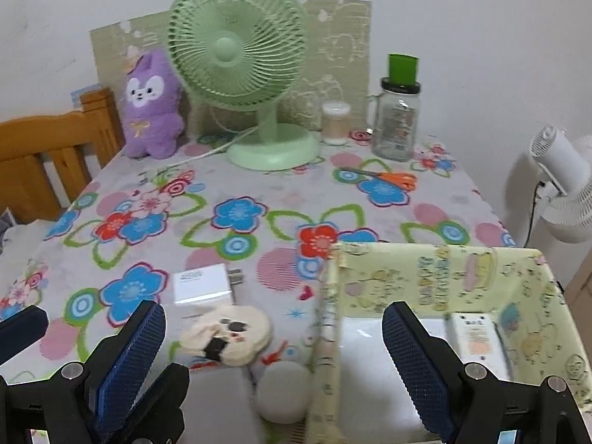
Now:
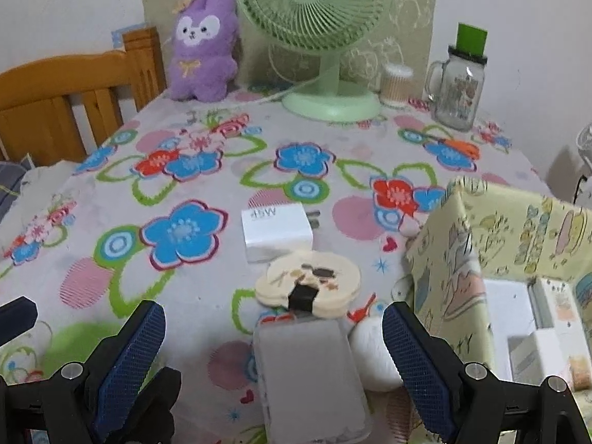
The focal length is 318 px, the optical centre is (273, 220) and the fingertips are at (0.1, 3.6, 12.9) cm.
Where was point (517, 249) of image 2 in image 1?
[418, 293]
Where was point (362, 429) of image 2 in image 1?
out of view
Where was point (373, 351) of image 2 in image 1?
[276, 391]
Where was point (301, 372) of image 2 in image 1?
[212, 408]
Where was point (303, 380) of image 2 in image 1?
[213, 415]
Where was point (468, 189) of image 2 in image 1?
[349, 252]
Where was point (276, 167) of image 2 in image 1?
[213, 225]
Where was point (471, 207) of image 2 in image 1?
[351, 268]
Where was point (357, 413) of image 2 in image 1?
[252, 441]
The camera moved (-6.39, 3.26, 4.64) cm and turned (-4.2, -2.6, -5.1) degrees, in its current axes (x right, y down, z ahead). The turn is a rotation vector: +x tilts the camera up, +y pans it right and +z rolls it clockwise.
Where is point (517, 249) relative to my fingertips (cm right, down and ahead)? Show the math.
In image 1: (418, 293)
Lens distortion: too large to triangulate
Estimated depth ≈ 19.7 cm
Right of the camera ≈ 19.4 cm
Down from the camera ≈ 2.3 cm
From the fingertips = (right, down, depth) − fingertips = (19.4, 2.3, 19.7) − (0.1, 3.6, 12.9) = (19.3, -1.3, 6.8) cm
Is that point where the fingertips would close? no
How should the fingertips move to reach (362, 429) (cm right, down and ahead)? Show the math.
In image 1: out of view, so can't triangulate
Estimated depth ≈ 14.0 cm
Right of the camera ≈ 4.8 cm
Down from the camera ≈ 11.3 cm
From the fingertips = (right, down, depth) − fingertips = (4.8, 11.3, 14.0) − (0.1, 3.6, 12.9) = (4.7, 7.7, 1.1) cm
Is that point where the fingertips would close? no
